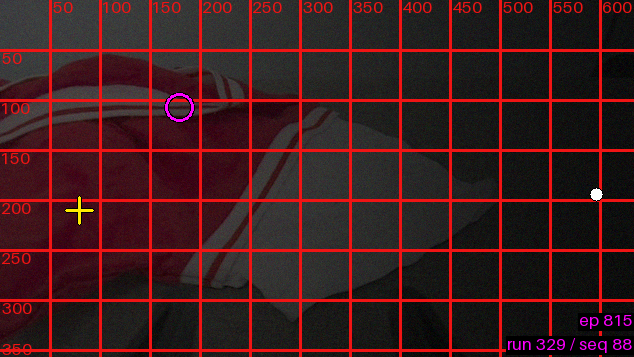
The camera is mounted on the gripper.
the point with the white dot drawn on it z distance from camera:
27 cm
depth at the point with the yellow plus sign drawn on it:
22 cm
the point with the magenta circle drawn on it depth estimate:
28 cm
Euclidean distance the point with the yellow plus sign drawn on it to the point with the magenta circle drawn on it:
8 cm
